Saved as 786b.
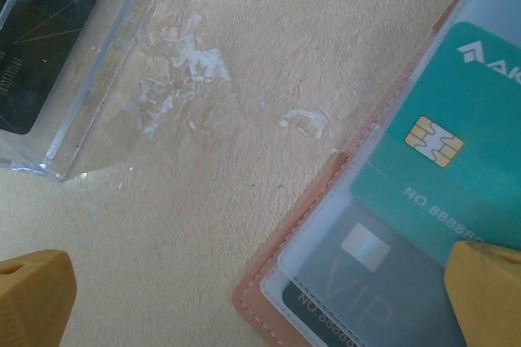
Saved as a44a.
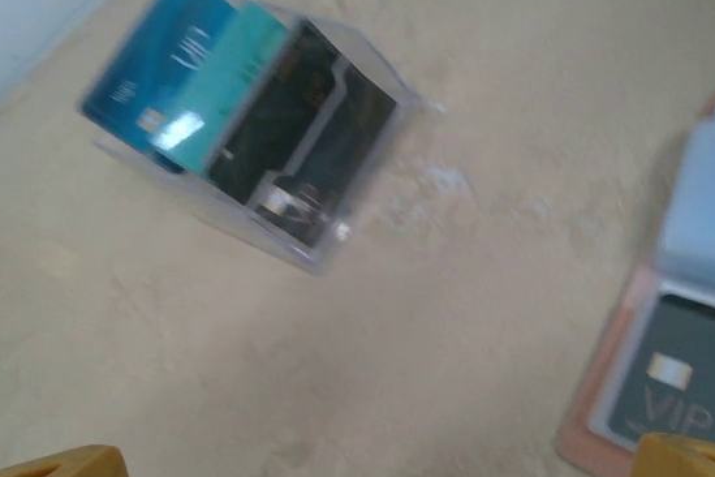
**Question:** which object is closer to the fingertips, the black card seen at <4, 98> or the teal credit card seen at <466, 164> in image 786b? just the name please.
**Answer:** The teal credit card

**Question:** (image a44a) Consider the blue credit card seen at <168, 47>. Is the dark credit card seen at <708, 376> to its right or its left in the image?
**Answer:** Right

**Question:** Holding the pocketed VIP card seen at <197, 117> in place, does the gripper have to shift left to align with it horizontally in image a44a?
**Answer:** Yes

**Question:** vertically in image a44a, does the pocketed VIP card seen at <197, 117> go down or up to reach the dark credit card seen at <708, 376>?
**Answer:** Down

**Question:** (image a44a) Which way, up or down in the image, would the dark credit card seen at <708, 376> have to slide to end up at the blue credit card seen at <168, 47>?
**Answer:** Up

